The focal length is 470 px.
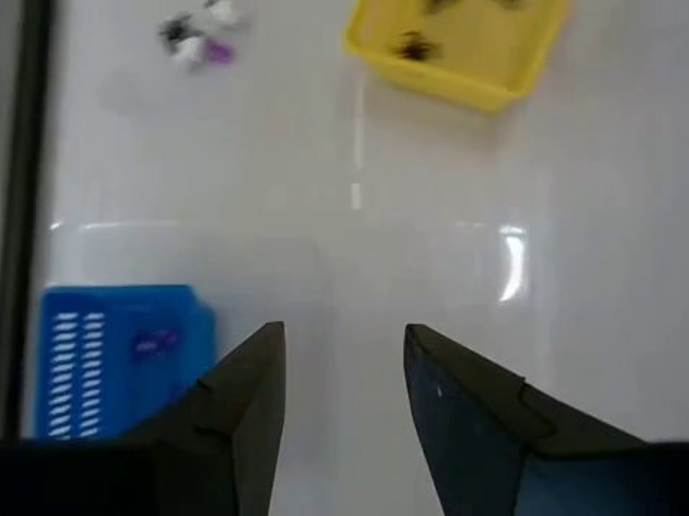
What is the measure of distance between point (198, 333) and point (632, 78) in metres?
0.314

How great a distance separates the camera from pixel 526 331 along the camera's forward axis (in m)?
0.298

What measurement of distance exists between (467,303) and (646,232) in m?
0.112

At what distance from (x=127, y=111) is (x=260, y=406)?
1.178 ft

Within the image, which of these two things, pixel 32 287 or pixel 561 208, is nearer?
pixel 561 208

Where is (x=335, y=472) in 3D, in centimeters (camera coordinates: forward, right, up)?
(30.5, -0.7, -14.2)

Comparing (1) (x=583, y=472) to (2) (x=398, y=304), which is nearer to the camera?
(1) (x=583, y=472)

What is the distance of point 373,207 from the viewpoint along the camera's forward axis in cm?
32.1

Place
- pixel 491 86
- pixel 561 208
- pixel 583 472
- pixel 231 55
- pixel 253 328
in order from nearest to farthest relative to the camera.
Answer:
pixel 583 472 → pixel 491 86 → pixel 561 208 → pixel 253 328 → pixel 231 55

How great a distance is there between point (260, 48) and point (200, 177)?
108 mm

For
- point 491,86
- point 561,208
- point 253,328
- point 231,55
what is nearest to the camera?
point 491,86

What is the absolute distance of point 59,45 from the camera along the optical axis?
0.377 m

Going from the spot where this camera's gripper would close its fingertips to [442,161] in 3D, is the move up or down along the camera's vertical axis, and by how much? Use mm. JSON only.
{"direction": "up", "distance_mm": 85}

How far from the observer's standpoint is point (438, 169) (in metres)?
0.317

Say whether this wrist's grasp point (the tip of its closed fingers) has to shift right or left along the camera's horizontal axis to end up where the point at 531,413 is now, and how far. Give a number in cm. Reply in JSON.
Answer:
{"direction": "right", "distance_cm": 2.6}

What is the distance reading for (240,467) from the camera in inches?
2.40

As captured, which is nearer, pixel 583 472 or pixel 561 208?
pixel 583 472

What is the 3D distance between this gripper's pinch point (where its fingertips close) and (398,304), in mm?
204

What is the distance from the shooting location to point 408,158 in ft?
1.052

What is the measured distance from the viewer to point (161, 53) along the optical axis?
1.181 feet

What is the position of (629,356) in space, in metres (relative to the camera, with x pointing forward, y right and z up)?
(0.288, 0.167, -0.058)

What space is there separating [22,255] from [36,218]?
0.108ft

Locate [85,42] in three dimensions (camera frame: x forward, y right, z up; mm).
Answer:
(373, -219, 183)

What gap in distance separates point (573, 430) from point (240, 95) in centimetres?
33.6

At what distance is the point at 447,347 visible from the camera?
92mm

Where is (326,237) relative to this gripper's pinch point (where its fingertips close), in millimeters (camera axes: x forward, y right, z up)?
(214, -14, 34)

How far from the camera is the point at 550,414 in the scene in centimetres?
6.7
